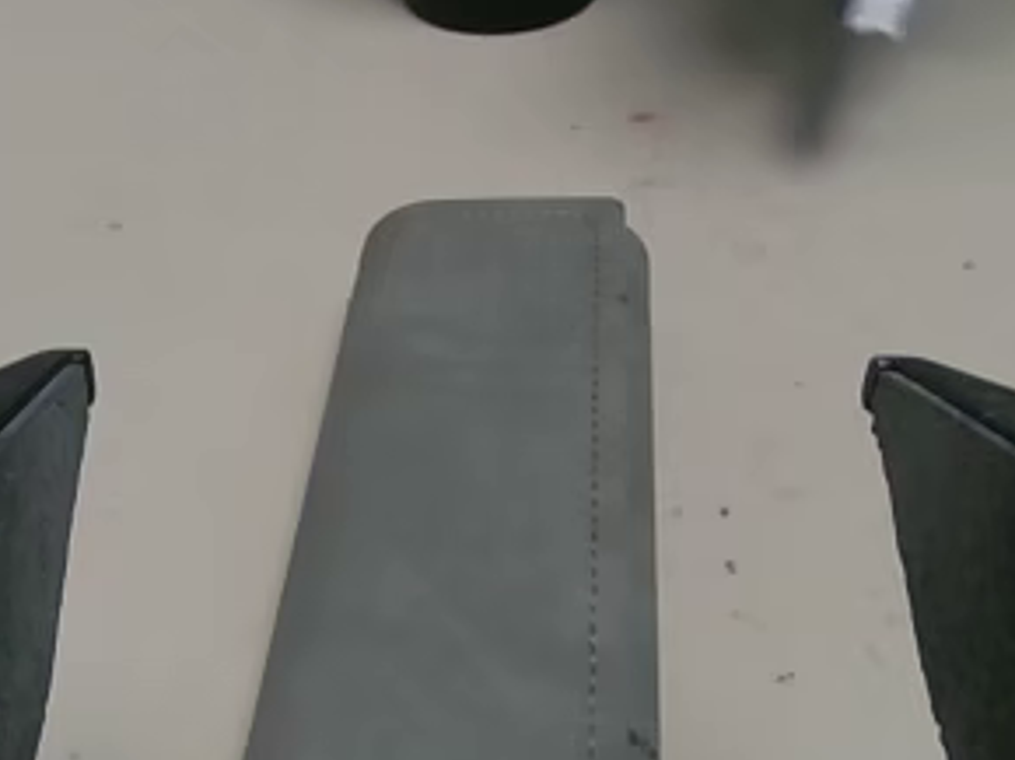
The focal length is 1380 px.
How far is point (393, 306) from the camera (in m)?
0.26
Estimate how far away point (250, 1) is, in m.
0.42
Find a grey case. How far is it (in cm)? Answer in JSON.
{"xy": [453, 751], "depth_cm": 18.4}
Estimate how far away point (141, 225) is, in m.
0.34
